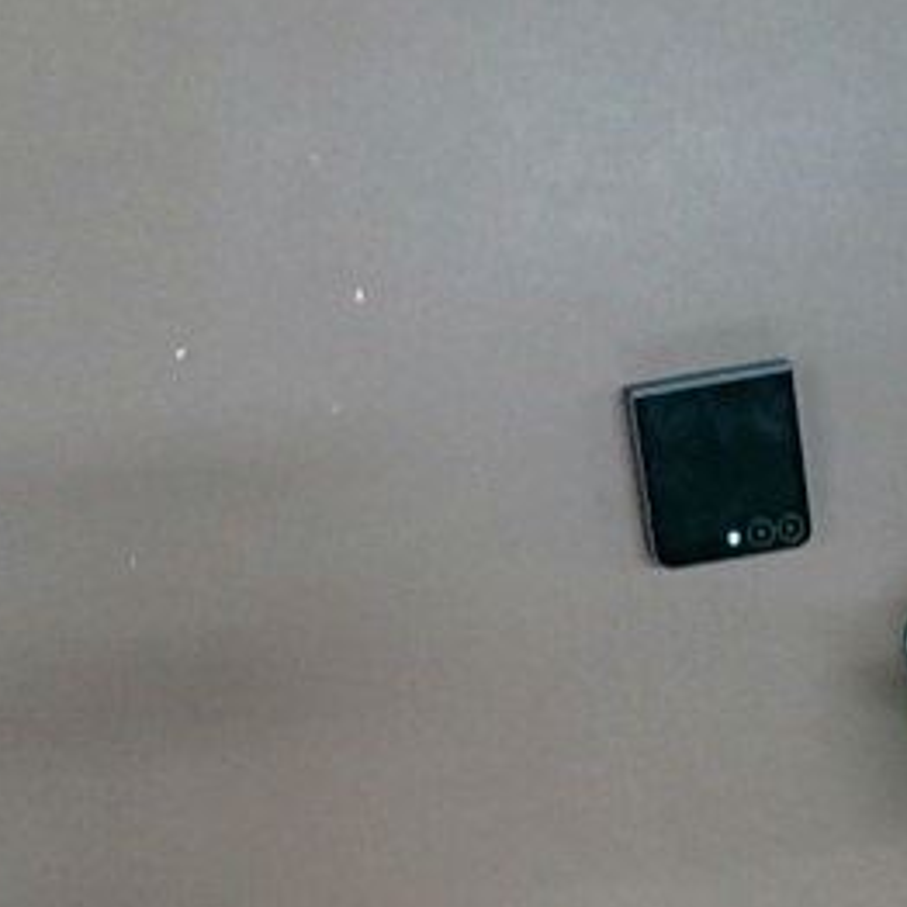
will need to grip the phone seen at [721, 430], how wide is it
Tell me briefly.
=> Maybe 73 mm.
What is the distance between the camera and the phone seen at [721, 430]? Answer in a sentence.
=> It's roughly 587 mm from the lens.
